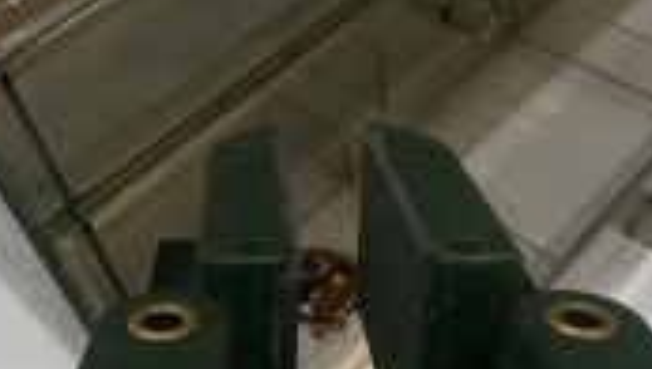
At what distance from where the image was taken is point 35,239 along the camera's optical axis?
5.06 inches

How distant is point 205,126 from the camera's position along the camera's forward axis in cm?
14.7

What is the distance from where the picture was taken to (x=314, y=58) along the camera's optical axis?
161 millimetres

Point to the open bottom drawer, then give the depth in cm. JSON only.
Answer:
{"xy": [518, 137], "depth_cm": 22.6}

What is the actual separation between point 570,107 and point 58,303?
149 mm

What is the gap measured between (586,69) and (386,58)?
87mm

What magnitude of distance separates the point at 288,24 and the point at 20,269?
0.244 ft

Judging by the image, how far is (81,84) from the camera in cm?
12.2

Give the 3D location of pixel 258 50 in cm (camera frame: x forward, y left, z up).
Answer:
(14.8, 1.2, 2.4)

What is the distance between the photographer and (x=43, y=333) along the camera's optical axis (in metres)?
0.203

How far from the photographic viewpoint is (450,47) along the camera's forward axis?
19.3 cm

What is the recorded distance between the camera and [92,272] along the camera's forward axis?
142 millimetres

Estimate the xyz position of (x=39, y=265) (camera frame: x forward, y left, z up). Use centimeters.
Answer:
(13.7, 4.9, -1.4)

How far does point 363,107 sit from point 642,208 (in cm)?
6.4

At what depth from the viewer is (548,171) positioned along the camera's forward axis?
21.8 centimetres
